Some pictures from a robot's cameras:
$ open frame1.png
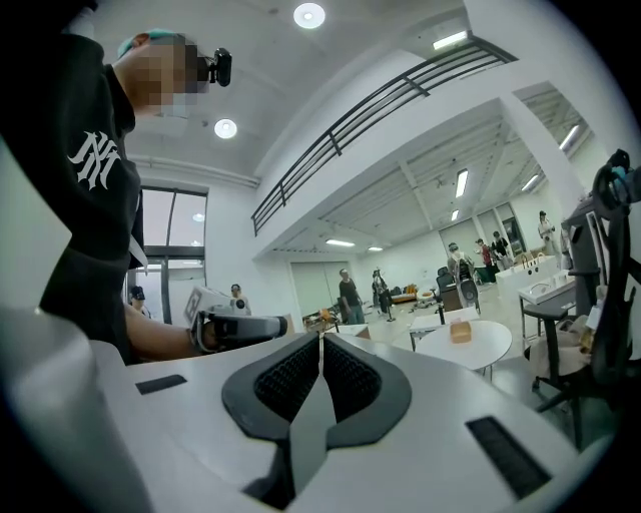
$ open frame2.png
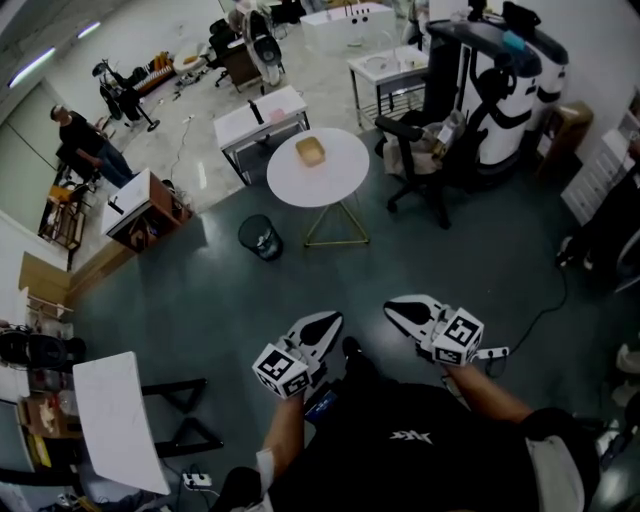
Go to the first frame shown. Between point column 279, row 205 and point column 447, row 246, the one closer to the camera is point column 279, row 205.
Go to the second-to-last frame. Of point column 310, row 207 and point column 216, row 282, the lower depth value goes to point column 310, row 207.
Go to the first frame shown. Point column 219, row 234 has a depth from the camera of 3.33 m.
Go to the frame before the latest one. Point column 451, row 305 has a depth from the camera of 2.59 m.
